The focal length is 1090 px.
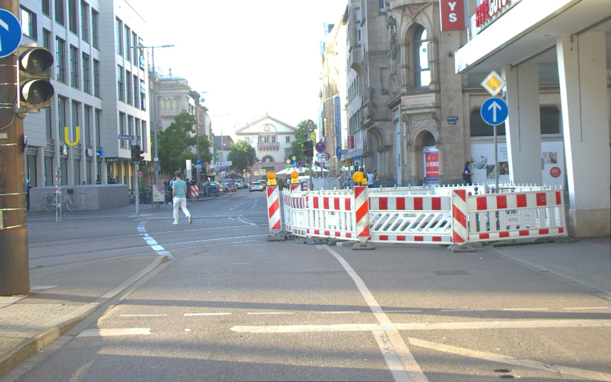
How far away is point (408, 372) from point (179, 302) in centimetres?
527

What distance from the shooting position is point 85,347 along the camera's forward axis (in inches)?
384

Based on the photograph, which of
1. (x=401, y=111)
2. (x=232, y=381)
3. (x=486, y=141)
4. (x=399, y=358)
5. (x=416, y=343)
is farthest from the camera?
(x=401, y=111)

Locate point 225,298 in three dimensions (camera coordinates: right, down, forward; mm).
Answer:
(-943, 1342, 13209)

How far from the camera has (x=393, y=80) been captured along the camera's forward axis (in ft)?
206

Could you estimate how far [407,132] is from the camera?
6218cm

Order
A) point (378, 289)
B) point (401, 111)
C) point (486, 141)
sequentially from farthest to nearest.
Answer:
point (401, 111), point (486, 141), point (378, 289)

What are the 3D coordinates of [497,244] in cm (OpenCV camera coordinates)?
(390, 115, 2194)

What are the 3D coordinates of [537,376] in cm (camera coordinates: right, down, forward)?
(174, 140, 808)

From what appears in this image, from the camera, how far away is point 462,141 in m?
51.2

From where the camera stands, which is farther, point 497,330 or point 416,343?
point 497,330

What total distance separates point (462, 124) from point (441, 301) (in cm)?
3901

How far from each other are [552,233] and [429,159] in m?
31.9

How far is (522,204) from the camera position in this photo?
21.0 m

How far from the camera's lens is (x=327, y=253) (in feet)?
67.4

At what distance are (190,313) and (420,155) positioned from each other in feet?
136

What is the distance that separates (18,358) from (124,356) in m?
0.91

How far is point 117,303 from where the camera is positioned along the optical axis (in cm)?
1305

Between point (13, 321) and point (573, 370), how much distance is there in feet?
18.0

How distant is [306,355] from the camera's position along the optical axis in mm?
9141

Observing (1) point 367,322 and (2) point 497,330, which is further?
(1) point 367,322

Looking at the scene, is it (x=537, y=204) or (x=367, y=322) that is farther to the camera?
(x=537, y=204)

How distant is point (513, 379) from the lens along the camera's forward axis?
26.5 feet
